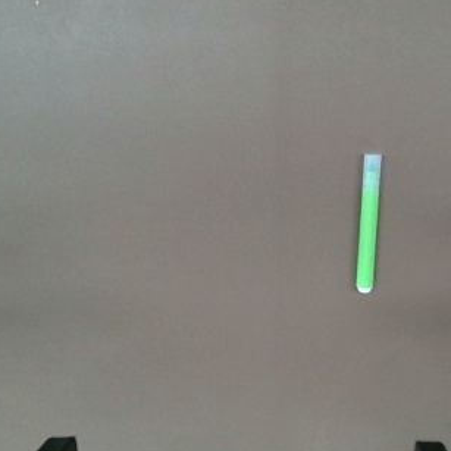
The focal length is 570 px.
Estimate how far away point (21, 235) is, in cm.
56.5
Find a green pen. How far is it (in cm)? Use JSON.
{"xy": [372, 159], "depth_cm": 51.7}
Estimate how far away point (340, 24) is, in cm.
49.2
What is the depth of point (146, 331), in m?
0.58
